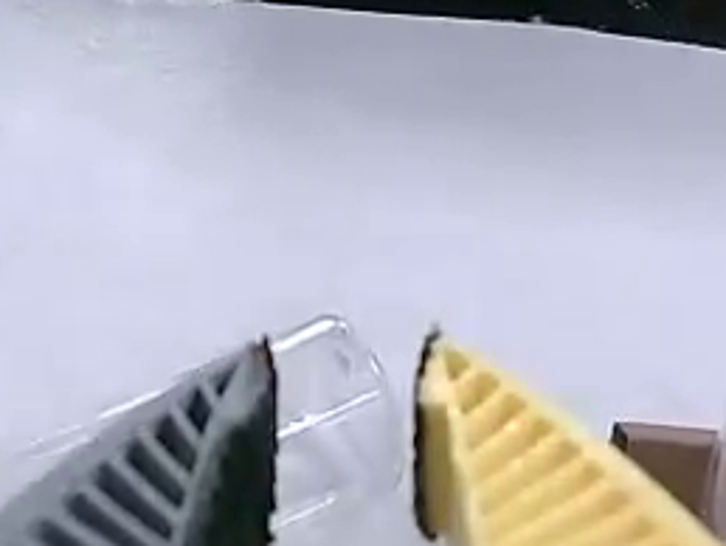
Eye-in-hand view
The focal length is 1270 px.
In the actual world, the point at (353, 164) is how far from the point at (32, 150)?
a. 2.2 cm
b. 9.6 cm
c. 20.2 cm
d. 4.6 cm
b.

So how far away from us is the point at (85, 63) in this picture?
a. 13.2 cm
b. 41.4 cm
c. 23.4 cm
b.

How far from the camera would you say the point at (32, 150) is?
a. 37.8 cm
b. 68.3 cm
a.

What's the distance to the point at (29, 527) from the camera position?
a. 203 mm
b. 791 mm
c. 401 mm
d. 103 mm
d.

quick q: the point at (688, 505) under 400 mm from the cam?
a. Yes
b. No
a.

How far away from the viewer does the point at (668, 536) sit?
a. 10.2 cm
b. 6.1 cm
a.

